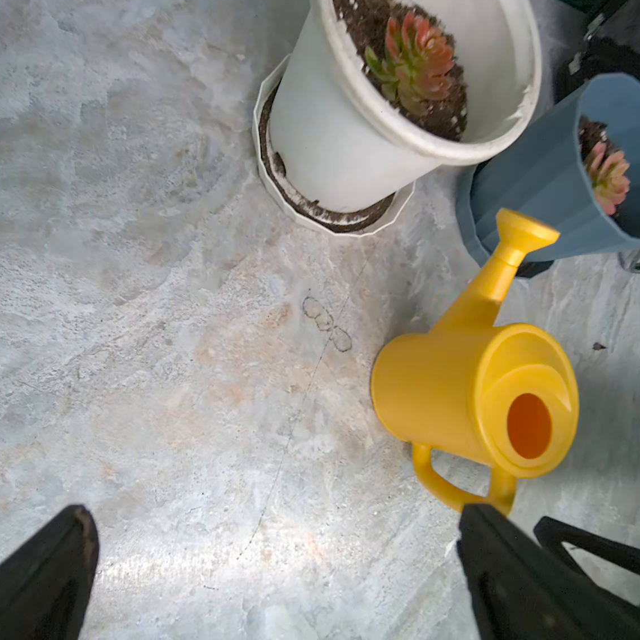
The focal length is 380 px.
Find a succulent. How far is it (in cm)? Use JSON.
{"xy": [410, 73], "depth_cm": 25.9}
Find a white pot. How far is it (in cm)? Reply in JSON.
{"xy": [350, 148], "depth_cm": 25.0}
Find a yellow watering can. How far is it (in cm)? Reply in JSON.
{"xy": [474, 388], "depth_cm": 23.9}
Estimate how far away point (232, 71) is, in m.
0.334
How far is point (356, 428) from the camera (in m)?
0.337
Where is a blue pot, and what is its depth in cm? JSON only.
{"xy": [534, 179], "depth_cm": 32.2}
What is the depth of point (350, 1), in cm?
26.4
